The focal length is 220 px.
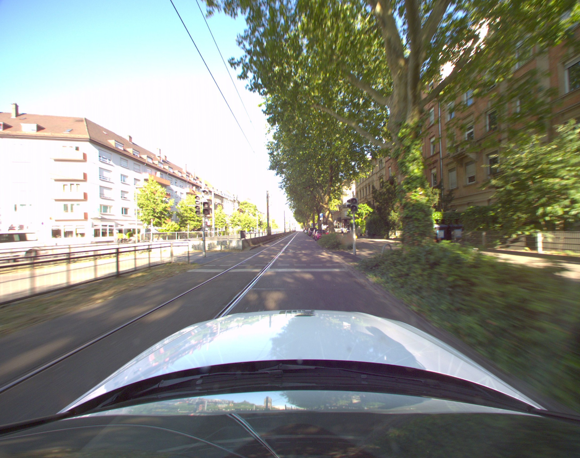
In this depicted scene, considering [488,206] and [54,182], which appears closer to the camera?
[488,206]

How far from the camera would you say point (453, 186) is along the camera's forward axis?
21922 mm

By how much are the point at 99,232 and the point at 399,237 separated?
4281cm

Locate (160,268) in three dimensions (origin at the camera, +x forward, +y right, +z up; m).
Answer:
(7.39, -4.55, -1.39)

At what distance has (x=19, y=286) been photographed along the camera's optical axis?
16.8ft

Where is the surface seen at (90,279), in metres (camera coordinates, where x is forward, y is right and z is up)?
(5.77, -5.40, -1.35)

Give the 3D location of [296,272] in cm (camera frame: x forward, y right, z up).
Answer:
(712, 8, -144)

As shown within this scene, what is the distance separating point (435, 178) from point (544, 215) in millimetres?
17259

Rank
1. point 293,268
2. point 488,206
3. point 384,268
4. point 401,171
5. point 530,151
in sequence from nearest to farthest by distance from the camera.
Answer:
point 384,268 → point 401,171 → point 293,268 → point 530,151 → point 488,206

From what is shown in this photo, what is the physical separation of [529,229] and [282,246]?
1516 cm

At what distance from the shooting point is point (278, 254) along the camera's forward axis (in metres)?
12.7

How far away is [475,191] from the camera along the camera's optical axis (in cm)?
1905

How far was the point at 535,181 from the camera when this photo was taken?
8.62 m

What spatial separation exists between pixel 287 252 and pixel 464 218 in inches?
420

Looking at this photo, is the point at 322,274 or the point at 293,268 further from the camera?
the point at 293,268

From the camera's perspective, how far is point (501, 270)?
145 inches

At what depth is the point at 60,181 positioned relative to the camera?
103 ft

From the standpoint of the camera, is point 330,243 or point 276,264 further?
point 330,243

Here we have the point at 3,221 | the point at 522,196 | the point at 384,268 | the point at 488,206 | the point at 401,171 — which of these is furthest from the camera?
the point at 3,221

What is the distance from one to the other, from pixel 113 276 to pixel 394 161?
8925 mm

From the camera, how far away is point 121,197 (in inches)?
1499

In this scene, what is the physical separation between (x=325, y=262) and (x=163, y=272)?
6.09 meters

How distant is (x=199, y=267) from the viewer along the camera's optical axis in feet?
26.5
